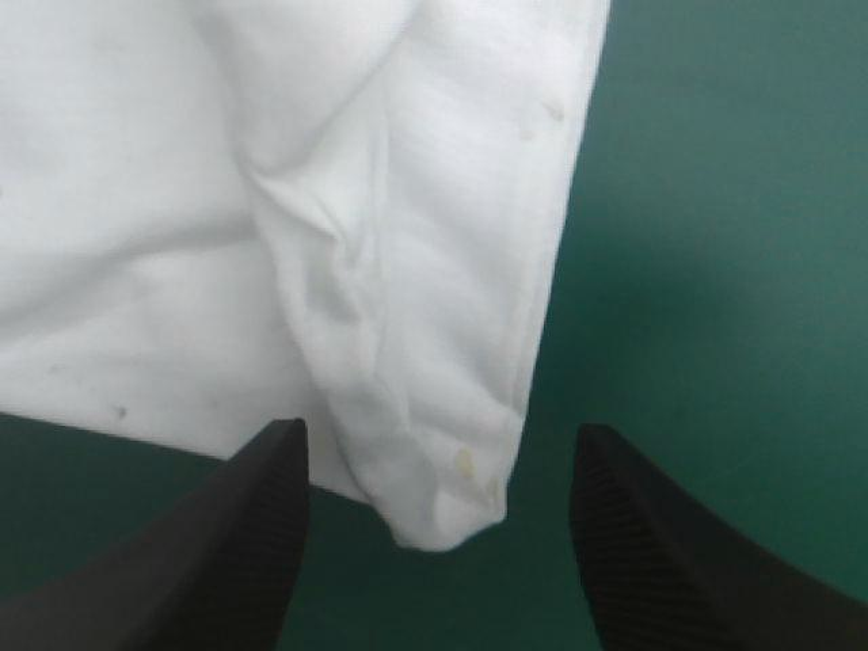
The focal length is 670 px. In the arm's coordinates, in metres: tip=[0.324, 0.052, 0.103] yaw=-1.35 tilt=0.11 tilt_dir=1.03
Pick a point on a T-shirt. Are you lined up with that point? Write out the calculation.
T-shirt: pixel (434, 490)
Where the gripper would land: (445, 423)
Offset right in the image ≈ -0.002 m
Offset up in the image ≈ -0.013 m
Image right, in the arm's axes = (cos(yaw), sin(yaw)) = (cos(-1.35), sin(-1.35)) = (0.219, -0.976)
Image up, in the arm's axes = (-sin(yaw), cos(yaw)) = (0.976, 0.219)
Move = offset right · image right + offset up · image up = -0.002 · (0.219, -0.976) + (-0.013) · (0.976, 0.219) = (-0.013, -0.001) m
Goal = tip + move = (0.324, 0.052) + (-0.013, -0.001) = (0.311, 0.051) m
Length of the move = √((-0.013)² + (-0.001)²) = 0.013 m
Lined up (within 0.02 m)? 0.013 < 0.02, so yes
